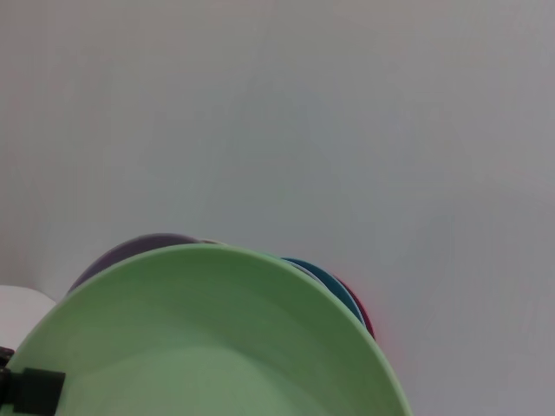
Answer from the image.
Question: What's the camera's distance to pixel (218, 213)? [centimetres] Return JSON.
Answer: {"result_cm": 64}

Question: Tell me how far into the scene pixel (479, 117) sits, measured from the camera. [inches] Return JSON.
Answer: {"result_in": 20}

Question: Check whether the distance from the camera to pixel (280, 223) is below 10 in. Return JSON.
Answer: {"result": false}

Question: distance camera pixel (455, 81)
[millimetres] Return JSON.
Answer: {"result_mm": 532}

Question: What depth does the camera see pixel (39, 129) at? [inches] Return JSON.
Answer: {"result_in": 32}

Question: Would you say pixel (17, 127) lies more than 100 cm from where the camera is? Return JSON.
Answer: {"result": false}

